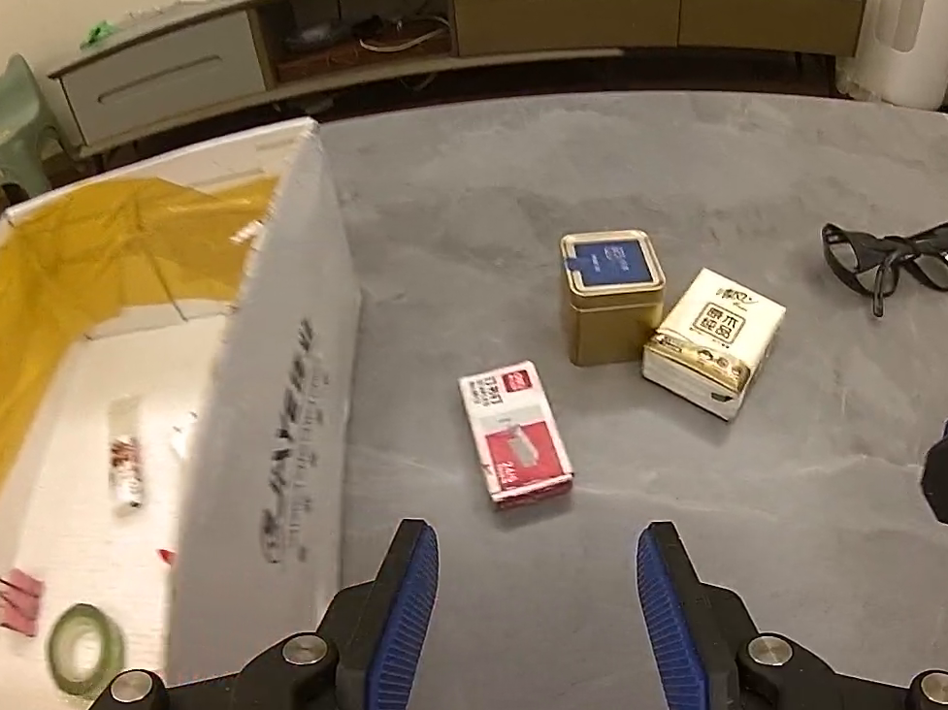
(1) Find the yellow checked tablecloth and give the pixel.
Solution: I can't spot any yellow checked tablecloth.
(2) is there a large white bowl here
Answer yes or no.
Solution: No
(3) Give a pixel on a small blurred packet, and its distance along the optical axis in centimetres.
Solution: x=126, y=463, 26cm
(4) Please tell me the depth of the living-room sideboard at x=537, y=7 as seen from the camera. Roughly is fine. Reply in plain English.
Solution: The z-distance from the camera to the living-room sideboard at x=537, y=7 is 123cm.
